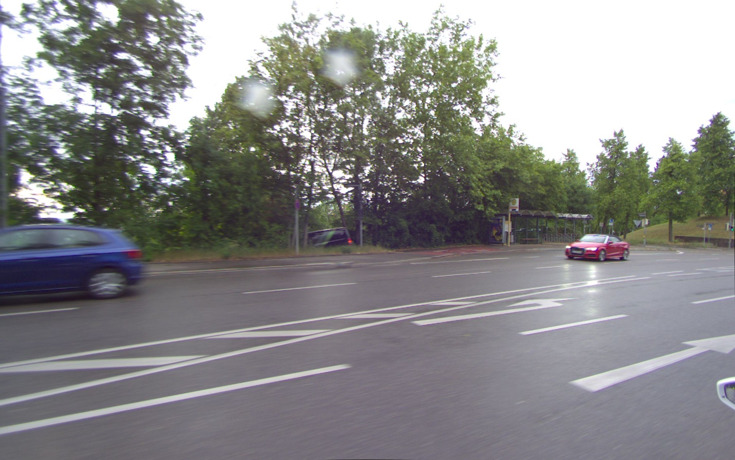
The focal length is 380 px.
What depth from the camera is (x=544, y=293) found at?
8.88 meters

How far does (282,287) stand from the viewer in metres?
9.02

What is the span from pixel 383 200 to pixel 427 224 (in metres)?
3.95

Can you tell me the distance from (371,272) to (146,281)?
246 inches

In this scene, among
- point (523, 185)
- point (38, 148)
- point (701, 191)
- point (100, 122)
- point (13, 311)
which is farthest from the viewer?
point (701, 191)

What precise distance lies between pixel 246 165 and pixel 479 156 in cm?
1922

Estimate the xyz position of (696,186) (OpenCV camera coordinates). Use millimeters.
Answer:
(50198, -6859, 58059)

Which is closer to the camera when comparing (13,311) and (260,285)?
(13,311)

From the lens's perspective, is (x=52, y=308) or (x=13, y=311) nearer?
(x=13, y=311)

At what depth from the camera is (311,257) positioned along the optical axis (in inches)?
594

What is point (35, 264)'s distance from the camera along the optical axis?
6.85m

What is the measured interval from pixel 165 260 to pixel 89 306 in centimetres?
154

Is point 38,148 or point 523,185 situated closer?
point 38,148

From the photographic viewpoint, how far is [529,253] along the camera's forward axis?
21.6 meters

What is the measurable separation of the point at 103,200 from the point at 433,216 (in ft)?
62.0

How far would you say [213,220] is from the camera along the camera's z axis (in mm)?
16128

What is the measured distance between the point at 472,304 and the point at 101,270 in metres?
7.38

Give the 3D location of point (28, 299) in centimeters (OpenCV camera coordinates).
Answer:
(-649, 121, 715)

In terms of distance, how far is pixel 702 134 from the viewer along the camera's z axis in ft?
195

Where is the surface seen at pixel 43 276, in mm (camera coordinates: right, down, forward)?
(-6023, 778, 6946)

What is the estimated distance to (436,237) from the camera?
27.1 m

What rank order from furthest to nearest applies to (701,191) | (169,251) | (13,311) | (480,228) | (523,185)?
(701,191) > (523,185) > (480,228) > (169,251) > (13,311)

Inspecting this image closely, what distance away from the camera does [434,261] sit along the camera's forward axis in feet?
53.7
